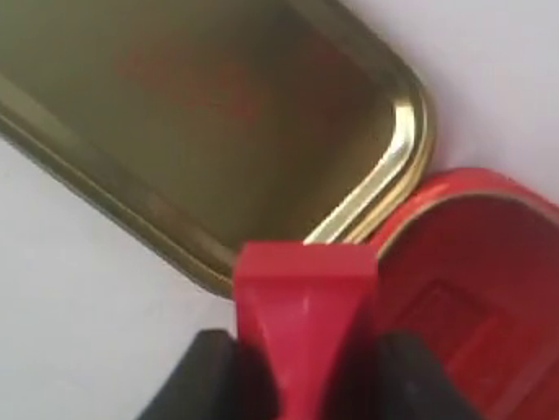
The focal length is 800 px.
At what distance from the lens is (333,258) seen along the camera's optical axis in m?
0.119

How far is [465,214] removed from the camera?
217 mm

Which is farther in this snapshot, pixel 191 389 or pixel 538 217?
pixel 538 217

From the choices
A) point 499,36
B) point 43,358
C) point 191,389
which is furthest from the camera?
point 43,358

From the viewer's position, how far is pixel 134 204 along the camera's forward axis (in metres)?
0.228

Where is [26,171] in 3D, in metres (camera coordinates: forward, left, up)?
(0.229, 0.071, 0.011)

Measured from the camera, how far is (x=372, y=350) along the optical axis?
0.370ft

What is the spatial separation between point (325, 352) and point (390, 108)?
0.120 m

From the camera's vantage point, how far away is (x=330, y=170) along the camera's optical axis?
0.727 feet

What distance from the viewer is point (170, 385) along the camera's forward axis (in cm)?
10.4

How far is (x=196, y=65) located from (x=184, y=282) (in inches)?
2.51

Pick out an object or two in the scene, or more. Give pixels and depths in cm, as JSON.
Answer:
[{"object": "red stamp", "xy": [302, 342], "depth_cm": 10.8}]

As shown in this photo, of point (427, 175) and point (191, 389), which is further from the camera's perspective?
point (427, 175)

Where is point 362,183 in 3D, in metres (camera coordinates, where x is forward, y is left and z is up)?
(0.222, -0.023, 0.007)

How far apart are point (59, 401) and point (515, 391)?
0.139m

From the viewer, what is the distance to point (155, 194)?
0.745 feet

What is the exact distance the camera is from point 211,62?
0.214m
